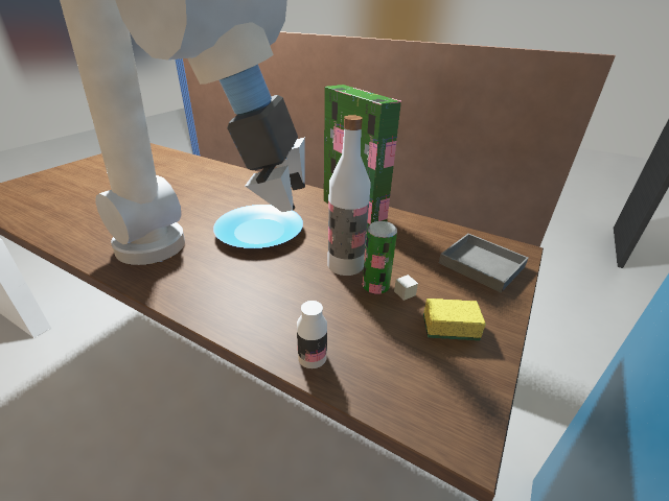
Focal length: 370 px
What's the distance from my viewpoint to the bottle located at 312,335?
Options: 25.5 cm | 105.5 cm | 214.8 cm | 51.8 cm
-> 51.8 cm
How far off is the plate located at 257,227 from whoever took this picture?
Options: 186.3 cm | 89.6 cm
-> 89.6 cm
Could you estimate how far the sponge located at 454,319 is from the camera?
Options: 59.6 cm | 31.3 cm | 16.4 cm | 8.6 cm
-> 59.6 cm
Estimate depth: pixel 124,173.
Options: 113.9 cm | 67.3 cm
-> 67.3 cm
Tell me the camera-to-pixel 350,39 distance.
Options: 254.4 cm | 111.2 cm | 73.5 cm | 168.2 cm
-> 111.2 cm
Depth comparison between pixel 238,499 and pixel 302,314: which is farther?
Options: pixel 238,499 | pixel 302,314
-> pixel 238,499
